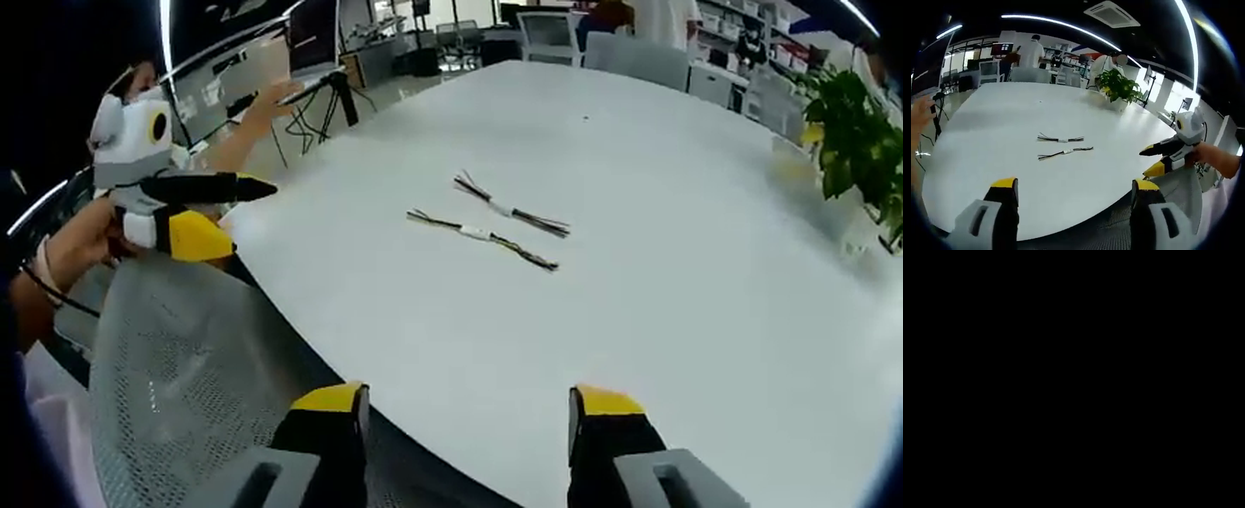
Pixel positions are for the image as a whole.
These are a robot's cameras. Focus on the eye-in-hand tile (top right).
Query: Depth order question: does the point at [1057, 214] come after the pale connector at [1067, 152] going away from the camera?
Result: no
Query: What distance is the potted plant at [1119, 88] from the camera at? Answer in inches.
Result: Approximately 29.0 in.
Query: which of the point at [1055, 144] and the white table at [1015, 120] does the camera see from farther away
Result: Probably the white table at [1015, 120].
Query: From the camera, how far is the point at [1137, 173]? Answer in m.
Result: It's about 0.312 m away.
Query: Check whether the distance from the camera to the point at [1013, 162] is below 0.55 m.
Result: yes
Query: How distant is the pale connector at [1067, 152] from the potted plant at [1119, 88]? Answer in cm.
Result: Roughly 65.4 cm.
